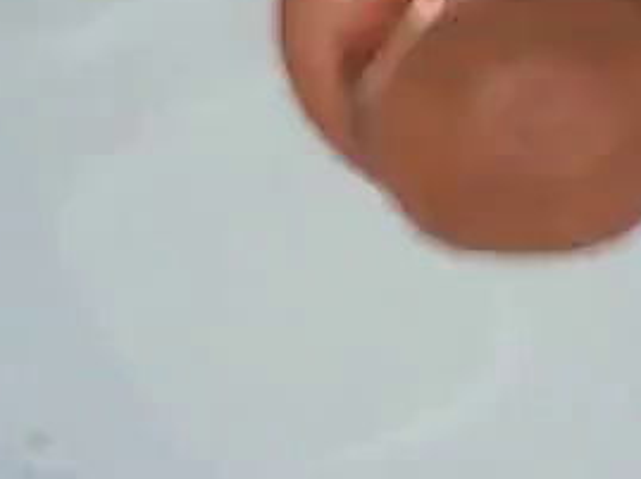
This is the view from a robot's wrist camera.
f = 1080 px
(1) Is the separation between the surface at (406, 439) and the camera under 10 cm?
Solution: No.
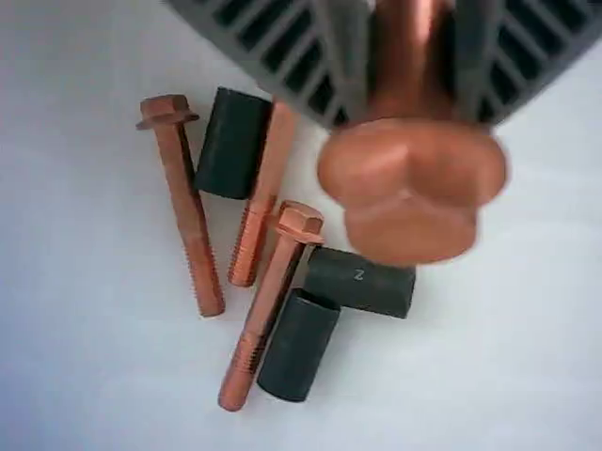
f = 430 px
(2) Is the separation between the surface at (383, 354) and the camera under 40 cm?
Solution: Yes.
